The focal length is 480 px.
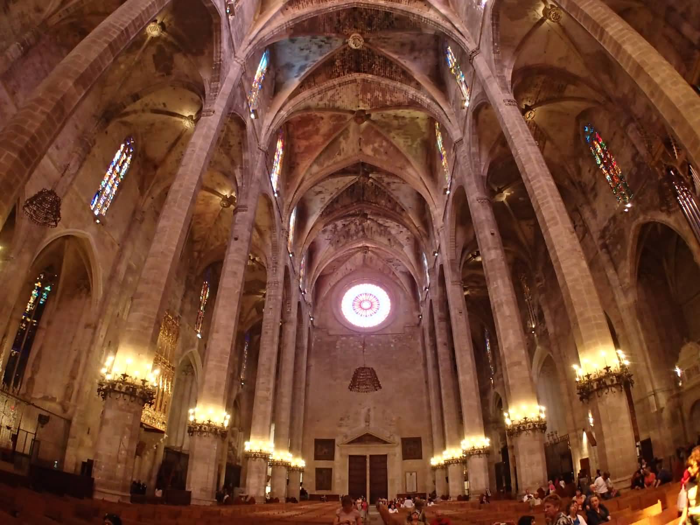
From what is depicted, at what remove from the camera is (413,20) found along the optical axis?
823 inches

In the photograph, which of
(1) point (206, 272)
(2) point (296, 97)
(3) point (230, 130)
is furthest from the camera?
(1) point (206, 272)

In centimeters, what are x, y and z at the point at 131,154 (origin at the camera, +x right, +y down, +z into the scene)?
(-935, -464, 2062)

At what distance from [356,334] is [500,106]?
25506 millimetres

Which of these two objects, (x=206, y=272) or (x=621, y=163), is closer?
(x=621, y=163)

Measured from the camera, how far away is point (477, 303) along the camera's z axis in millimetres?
35375

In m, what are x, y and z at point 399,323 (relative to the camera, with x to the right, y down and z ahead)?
(4.01, 4.93, 38.88)

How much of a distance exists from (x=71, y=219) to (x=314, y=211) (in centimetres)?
1722

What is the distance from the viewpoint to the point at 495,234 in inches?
706

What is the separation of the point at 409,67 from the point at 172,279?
666 inches

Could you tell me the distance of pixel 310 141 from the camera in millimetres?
28250

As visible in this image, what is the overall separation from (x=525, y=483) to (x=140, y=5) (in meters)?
16.2

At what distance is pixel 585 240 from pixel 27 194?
68.2 feet

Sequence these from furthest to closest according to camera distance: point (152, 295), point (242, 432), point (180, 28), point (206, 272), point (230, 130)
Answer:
point (242, 432)
point (206, 272)
point (230, 130)
point (180, 28)
point (152, 295)

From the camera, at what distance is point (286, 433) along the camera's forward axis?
27.0 metres

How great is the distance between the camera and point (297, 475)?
30.2m

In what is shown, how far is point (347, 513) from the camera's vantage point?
5.39 meters

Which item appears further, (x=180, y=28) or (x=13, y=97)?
(x=180, y=28)

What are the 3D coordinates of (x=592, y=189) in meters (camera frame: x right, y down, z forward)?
(10.16, -3.07, 20.19)

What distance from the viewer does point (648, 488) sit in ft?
29.6

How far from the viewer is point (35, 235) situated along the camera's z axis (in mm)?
14180

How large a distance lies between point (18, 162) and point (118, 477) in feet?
22.3

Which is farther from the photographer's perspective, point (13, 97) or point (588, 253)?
point (588, 253)
